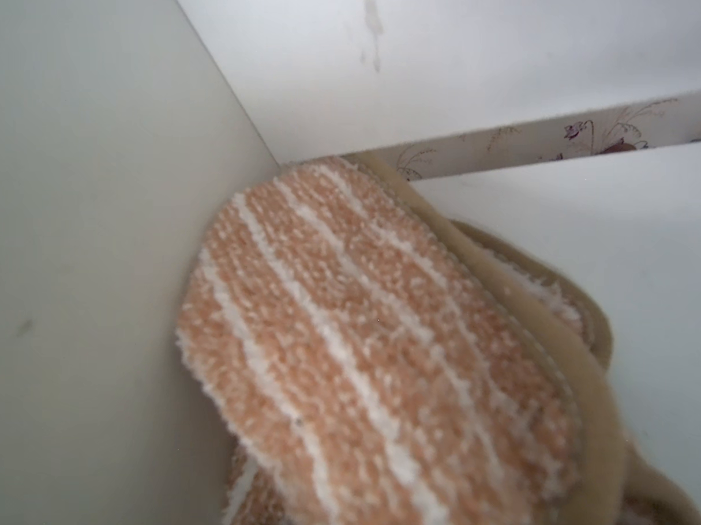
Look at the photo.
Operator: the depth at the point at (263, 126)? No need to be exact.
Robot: 11 cm
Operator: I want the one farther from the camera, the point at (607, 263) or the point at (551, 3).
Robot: The point at (607, 263)
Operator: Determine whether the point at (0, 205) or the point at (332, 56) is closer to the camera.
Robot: The point at (0, 205)
